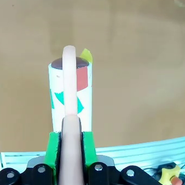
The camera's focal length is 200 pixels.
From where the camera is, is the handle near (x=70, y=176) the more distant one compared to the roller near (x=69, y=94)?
no
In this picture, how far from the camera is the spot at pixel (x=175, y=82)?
0.497 meters
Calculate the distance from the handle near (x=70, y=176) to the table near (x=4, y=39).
0.341 meters
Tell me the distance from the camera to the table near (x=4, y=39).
0.363 meters
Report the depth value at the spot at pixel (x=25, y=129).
0.433 meters
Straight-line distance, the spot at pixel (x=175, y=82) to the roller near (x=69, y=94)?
0.422 meters
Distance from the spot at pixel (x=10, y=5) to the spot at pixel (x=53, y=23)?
0.097 meters
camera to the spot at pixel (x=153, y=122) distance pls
0.519 meters
